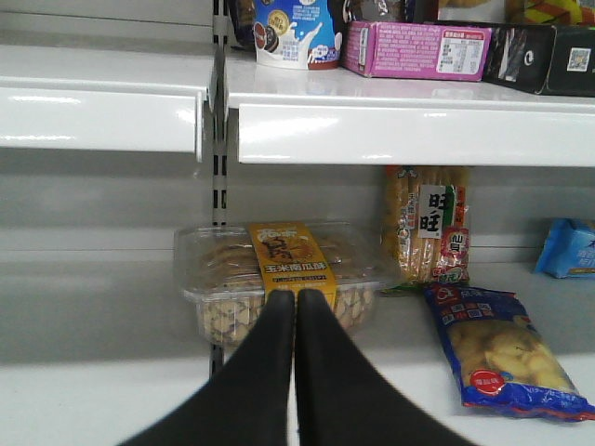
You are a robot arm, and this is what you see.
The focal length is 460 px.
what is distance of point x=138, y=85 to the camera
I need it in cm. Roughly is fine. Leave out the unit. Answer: 23
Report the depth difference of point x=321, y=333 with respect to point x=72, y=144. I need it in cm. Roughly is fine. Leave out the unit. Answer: -13
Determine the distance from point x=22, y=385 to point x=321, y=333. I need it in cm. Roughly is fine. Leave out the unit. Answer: 45
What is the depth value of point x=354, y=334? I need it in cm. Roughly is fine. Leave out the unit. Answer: 52
